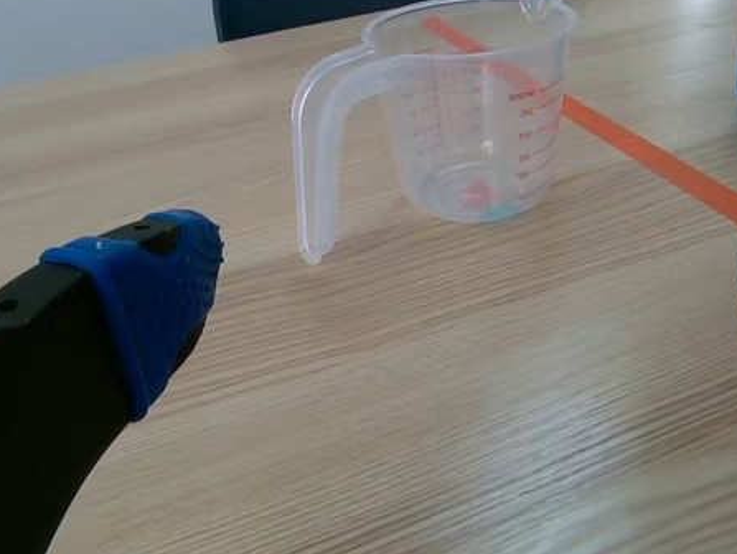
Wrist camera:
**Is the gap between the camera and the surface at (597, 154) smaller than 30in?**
Yes

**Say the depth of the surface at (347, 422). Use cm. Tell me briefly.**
The distance from the camera to the surface at (347, 422) is 21.7cm.

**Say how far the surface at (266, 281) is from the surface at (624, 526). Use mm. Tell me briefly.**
The surface at (266, 281) and the surface at (624, 526) are 176mm apart.

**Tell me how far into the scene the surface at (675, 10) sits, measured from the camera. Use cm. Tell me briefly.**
Relative to the camera, the surface at (675, 10) sits at a depth of 53.8cm.

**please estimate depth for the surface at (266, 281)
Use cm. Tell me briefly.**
In this image, the depth of the surface at (266, 281) is roughly 29.0cm.

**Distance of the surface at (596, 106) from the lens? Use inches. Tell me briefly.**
The surface at (596, 106) sits 15.6in from the camera.

